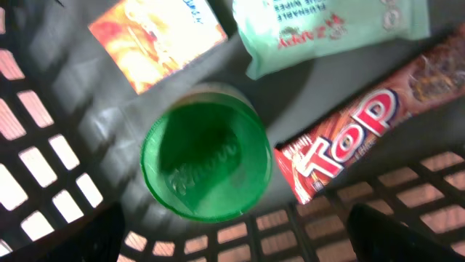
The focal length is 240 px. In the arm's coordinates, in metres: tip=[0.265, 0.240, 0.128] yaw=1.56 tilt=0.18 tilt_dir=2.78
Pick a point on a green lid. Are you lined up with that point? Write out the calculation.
Green lid: pixel (205, 159)
Where the gripper would land: (229, 183)
Offset right in the picture ≈ -0.011 m
Offset up in the picture ≈ 0.013 m
Picture right, in the arm's axes = (cos(yaw), sin(yaw)) = (cos(1.56), sin(1.56)) = (0.011, 1.000)
Picture up, in the arm's axes = (-sin(yaw), cos(yaw)) = (-1.000, 0.011)
Move = offset right * picture right + offset up * picture up = -0.011 * (0.011, 1.000) + 0.013 * (-1.000, 0.011) = (-0.013, -0.011) m
Target = tip + move = (0.265, 0.240) + (-0.013, -0.011) = (0.252, 0.229) m
Length of the move = sqrt((-0.013)^2 + (-0.011)^2) = 0.017 m
Lined up (within 0.02 m)? 0.017 < 0.02, so yes
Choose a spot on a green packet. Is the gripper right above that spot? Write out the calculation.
Green packet: pixel (294, 31)
Where the gripper would land: (229, 183)
Offset right in the picture ≈ 0.045 m
Offset up in the picture ≈ 0.078 m
Picture right, in the arm's axes = (cos(yaw), sin(yaw)) = (cos(1.56), sin(1.56)) = (0.011, 1.000)
Picture up, in the arm's axes = (-sin(yaw), cos(yaw)) = (-1.000, 0.011)
Move = offset right * picture right + offset up * picture up = 0.045 * (0.011, 1.000) + 0.078 * (-1.000, 0.011) = (-0.078, 0.046) m
Target = tip + move = (0.265, 0.240) + (-0.078, 0.046) = (0.187, 0.286) m
Length of the move = sqrt((-0.078)^2 + 0.046^2) = 0.091 m
Lined up (within 0.02 m)? 0.091 >= 0.02, so no
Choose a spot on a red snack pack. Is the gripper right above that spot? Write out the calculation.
Red snack pack: pixel (426, 84)
Where the gripper would land: (229, 183)
Offset right in the picture ≈ 0.150 m
Offset up in the picture ≈ 0.045 m
Picture right, in the arm's axes = (cos(yaw), sin(yaw)) = (cos(1.56), sin(1.56)) = (0.011, 1.000)
Picture up, in the arm's axes = (-sin(yaw), cos(yaw)) = (-1.000, 0.011)
Move = offset right * picture right + offset up * picture up = 0.150 * (0.011, 1.000) + 0.045 * (-1.000, 0.011) = (-0.043, 0.150) m
Target = tip + move = (0.265, 0.240) + (-0.043, 0.150) = (0.222, 0.390) m
Length of the move = sqrt((-0.043)^2 + 0.150^2) = 0.156 m
Lined up (within 0.02 m)? 0.156 >= 0.02, so no
